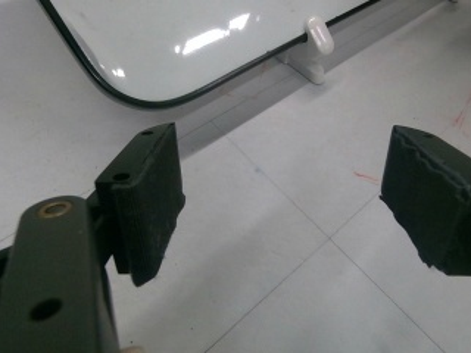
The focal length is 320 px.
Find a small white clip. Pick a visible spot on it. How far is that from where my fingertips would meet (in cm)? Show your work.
Where the fingertips would meet: pixel (277, 162), depth ≈ 10.8 cm
Small white clip: pixel (303, 55), depth ≈ 19.7 cm
Ahead = object depth − fingertip depth = 19.7 − 10.8 = 8.9 cm
Right of the fingertips ≈ 2.0 cm
Down from the fingertips ≈ -7.0 cm
Straight-line distance = √(ahead² + right² + down²) = √(8.9² + 2.0² + (-7.0)²) = 11.5 cm
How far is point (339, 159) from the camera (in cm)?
17.6
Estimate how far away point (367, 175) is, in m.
0.171
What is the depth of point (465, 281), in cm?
14.4
